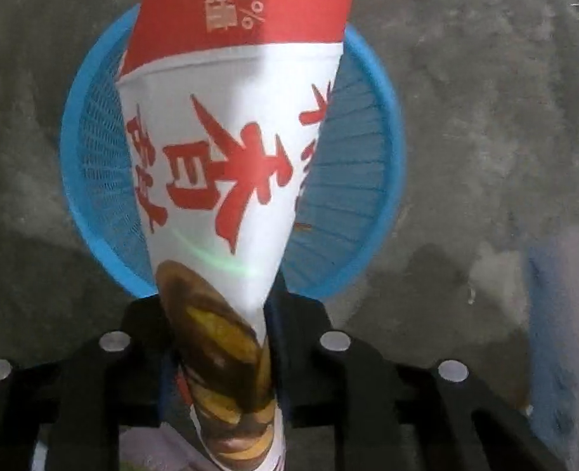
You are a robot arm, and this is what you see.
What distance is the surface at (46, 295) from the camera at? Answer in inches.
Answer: 16.6
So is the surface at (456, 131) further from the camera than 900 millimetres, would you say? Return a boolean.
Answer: false
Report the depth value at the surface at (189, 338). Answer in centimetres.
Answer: 8.3
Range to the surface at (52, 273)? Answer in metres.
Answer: 0.420
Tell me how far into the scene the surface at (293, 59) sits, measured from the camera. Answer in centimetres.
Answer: 6.0
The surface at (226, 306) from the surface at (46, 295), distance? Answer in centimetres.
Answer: 45.3
